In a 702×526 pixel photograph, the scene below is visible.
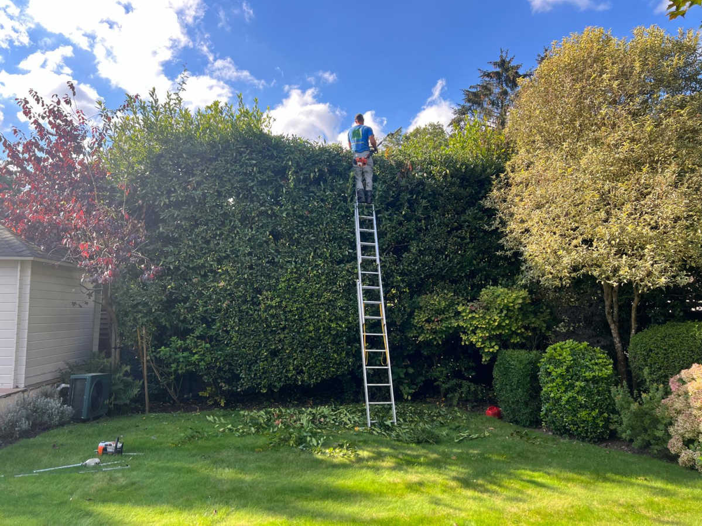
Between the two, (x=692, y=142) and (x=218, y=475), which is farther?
(x=692, y=142)

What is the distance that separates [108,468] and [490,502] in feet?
13.1

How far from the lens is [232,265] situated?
24.2 ft

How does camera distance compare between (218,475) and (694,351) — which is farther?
(694,351)

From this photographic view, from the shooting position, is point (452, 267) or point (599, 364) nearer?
point (599, 364)

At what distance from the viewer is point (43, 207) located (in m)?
7.24

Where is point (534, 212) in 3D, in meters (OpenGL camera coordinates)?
(3.05, 0.84, -6.93)

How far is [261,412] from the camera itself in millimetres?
6768

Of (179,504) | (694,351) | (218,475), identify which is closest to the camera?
(179,504)

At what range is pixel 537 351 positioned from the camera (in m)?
6.74

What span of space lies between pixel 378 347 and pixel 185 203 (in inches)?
176

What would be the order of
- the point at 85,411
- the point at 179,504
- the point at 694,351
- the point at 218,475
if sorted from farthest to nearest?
1. the point at 85,411
2. the point at 694,351
3. the point at 218,475
4. the point at 179,504

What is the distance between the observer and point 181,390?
26.3 feet

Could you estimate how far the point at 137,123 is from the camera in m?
7.74

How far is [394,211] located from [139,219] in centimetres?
481

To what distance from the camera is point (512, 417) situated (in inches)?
267

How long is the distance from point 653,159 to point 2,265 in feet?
33.9

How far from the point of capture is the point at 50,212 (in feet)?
23.8

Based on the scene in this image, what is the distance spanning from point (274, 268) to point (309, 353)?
1639 mm

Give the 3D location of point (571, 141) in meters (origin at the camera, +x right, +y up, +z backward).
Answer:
(3.63, 2.00, -6.86)

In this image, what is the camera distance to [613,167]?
6.23m

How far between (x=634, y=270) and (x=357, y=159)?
16.0 feet

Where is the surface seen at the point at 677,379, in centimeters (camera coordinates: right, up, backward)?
(405, -145, -517)
